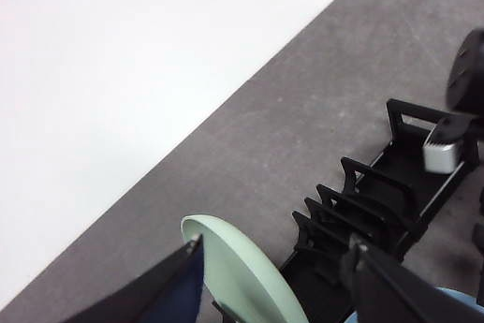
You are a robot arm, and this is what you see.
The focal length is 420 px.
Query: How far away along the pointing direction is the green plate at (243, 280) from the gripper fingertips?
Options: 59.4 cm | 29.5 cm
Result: 29.5 cm
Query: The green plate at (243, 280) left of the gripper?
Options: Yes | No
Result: Yes
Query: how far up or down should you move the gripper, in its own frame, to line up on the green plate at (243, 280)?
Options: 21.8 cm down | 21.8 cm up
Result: 21.8 cm down
